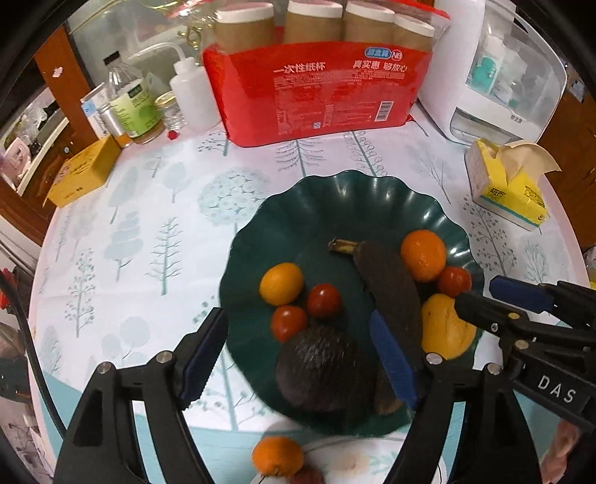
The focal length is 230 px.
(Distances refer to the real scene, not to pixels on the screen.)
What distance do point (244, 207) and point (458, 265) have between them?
9.12 inches

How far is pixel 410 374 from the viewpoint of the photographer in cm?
6.7

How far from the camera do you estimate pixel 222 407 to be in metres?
0.158

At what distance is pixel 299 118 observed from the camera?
0.816ft

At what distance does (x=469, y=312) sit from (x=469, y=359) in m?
0.081

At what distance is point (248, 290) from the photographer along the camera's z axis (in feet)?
0.605

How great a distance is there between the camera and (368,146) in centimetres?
27.8

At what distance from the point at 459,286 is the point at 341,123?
0.247 m

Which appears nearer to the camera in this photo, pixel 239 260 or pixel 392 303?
pixel 392 303

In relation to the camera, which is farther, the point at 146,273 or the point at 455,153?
the point at 455,153

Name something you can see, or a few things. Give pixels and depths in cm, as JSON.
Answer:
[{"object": "mandarin", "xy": [423, 254], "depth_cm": 16.9}, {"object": "yellow-orange fruit", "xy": [443, 328], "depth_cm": 13.2}, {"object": "blackened banana", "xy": [387, 290], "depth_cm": 16.0}, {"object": "green plate", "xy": [316, 208], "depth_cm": 22.1}, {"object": "avocado", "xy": [320, 367], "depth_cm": 12.0}, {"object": "desk", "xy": [111, 241], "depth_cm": 23.4}]

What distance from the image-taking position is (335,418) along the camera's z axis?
13.8cm

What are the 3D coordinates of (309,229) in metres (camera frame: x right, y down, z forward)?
(0.012, -0.022, 0.217)

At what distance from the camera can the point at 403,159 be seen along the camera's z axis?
267 millimetres

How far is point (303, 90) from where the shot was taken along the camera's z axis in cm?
20.7

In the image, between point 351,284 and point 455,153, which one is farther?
point 455,153

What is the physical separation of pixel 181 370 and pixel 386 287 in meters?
0.145

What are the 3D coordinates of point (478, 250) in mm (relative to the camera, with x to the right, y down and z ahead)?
(213, -3, 208)
